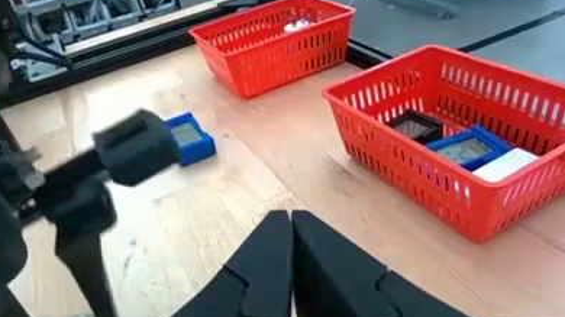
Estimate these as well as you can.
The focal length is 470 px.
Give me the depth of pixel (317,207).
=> 33.4 centimetres
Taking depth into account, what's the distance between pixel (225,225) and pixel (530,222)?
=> 19.3 centimetres
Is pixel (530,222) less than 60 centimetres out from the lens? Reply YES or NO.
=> YES
